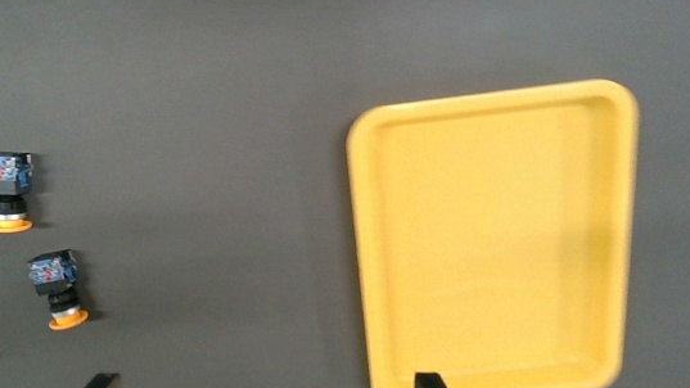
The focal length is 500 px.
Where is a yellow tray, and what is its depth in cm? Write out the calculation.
Position in the image: (495, 197)
Edges: (358, 260), (629, 233)
Span in the image = √((629 - 358)² + (260 - 233)²) = 272 px
Physical span ≈ 26.8 cm
Distance = focal length · physical span / span in the image = 500 · 26.8 / 272 = 49.3 cm
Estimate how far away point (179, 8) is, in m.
0.464
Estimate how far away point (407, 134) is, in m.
0.487
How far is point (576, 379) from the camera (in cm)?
54.1
